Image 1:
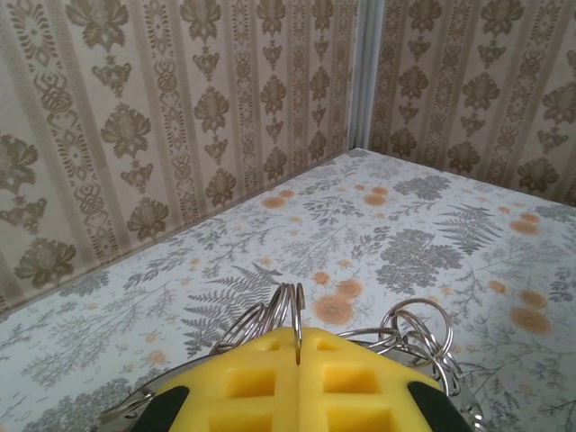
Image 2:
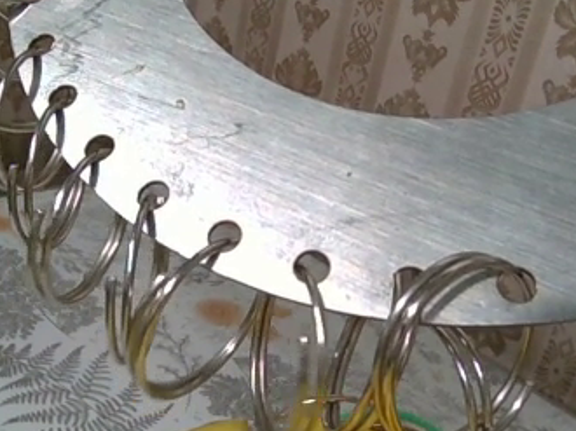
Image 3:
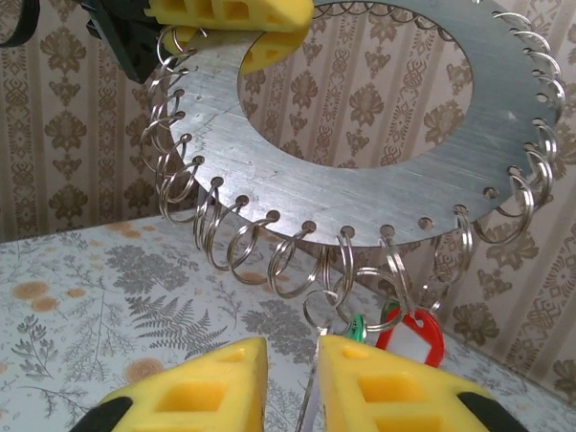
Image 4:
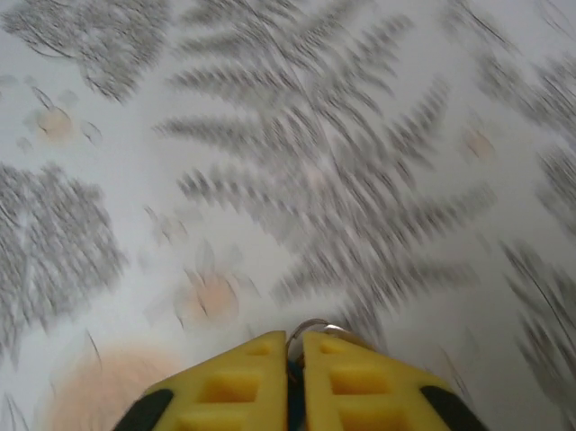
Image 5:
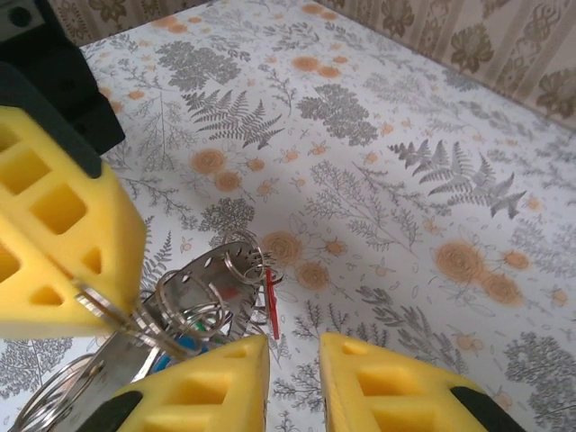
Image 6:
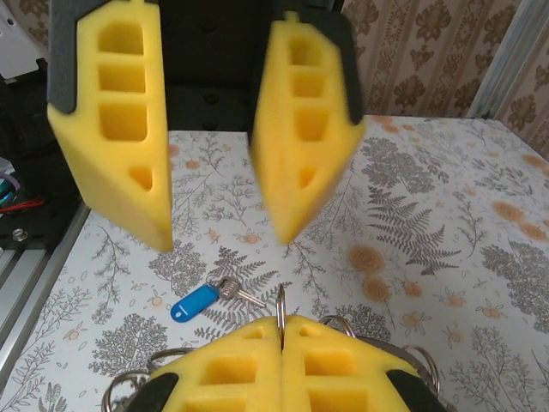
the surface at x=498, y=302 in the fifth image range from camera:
31.3 centimetres
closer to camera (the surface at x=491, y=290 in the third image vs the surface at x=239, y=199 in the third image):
the surface at x=239, y=199 in the third image
